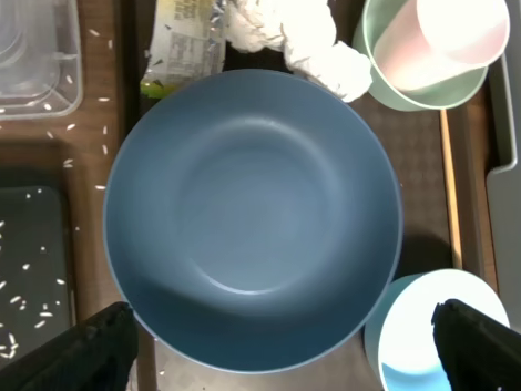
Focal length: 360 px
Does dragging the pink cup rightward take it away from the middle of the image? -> Yes
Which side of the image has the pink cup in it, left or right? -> Right
